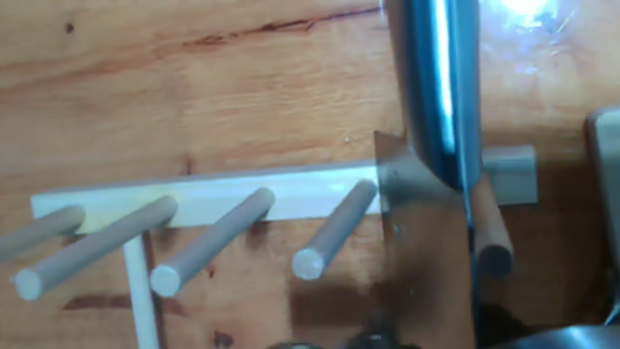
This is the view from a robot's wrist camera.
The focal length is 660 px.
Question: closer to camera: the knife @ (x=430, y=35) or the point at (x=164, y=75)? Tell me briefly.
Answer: The knife @ (x=430, y=35).

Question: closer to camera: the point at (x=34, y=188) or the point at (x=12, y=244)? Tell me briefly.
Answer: The point at (x=12, y=244).

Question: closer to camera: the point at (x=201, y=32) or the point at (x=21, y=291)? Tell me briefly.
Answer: The point at (x=21, y=291).

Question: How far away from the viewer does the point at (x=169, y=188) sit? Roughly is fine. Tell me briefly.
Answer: Roughly 28 cm.

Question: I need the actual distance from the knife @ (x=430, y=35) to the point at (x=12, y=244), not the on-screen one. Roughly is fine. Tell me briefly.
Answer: My estimate is 16 cm.

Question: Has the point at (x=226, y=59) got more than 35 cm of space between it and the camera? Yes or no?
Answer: No

